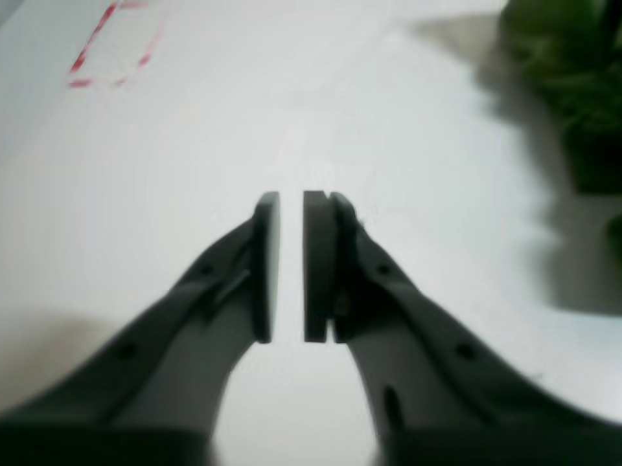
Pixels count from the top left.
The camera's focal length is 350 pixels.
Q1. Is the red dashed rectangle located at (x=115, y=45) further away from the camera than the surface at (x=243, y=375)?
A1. yep

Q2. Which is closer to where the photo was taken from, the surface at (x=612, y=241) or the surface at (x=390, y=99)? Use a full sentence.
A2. Between the surface at (x=612, y=241) and the surface at (x=390, y=99), the one that comes first in depth is the surface at (x=612, y=241).

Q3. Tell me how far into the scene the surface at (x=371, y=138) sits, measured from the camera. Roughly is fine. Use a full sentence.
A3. Relative to the camera, the surface at (x=371, y=138) sits at a depth of 28 cm.

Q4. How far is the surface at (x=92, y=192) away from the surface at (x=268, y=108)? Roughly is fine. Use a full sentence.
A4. The surface at (x=92, y=192) and the surface at (x=268, y=108) are 16 cm apart.

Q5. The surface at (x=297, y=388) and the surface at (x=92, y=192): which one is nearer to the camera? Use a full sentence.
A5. In the depth comparison of the surface at (x=297, y=388) and the surface at (x=92, y=192), the closer one is the surface at (x=297, y=388).

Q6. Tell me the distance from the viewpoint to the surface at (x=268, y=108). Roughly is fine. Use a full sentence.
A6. From the viewpoint of this photo, the surface at (x=268, y=108) is 31 cm away.

